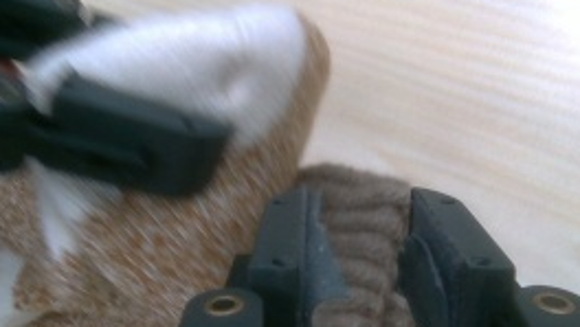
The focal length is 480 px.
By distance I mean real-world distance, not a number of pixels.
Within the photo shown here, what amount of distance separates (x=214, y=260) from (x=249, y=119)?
0.040 meters

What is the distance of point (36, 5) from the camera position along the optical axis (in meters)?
0.109

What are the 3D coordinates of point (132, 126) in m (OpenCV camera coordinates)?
(-0.028, -0.007, 0.088)

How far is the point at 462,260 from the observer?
70mm

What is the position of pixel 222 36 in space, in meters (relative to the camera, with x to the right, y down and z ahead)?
(-0.014, -0.027, 0.106)

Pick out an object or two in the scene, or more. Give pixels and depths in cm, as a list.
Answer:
- brown ribbed cuff (350, 251): 16.5 cm

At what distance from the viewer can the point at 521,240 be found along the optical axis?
170 mm

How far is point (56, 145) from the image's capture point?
87 millimetres

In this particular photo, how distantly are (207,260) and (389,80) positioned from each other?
0.132 metres

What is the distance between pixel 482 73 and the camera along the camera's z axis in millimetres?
212

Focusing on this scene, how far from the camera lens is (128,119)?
87mm

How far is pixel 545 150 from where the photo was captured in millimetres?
186

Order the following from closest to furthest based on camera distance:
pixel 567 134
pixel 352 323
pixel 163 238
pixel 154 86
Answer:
pixel 154 86 → pixel 163 238 → pixel 352 323 → pixel 567 134

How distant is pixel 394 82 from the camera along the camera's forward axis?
0.223 m

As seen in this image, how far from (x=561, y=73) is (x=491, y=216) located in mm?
75

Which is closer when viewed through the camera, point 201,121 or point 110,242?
point 201,121

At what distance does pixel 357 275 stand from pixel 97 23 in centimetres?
10.9
